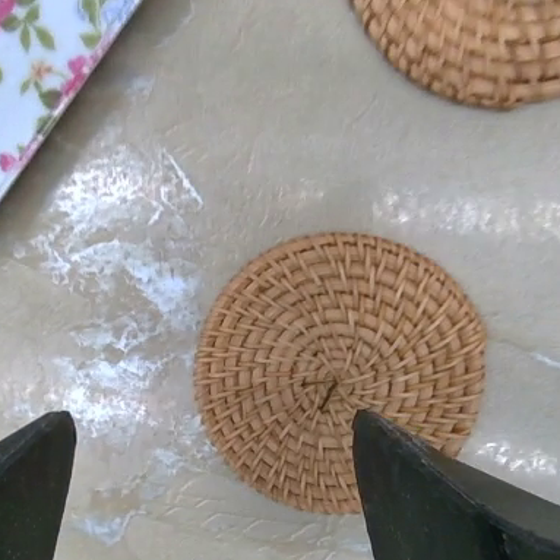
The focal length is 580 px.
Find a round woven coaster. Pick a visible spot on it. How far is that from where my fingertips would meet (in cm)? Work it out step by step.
Where the fingertips would meet: at (212, 426), depth ~ 14.9 cm
Round woven coaster: at (338, 325), depth ~ 19.2 cm
Forward = object depth - fingertip depth = 19.2 - 14.9 = 4.3 cm
Right of the fingertips ~ 4.2 cm
Down from the fingertips ~ -2.8 cm
Distance = sqrt(forward**2 + right**2 + down**2) = sqrt(4.3**2 + 4.2**2 + (-2.8)**2) = 6.6 cm
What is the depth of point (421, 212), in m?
0.184
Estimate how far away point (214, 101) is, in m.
0.190
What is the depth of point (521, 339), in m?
0.187
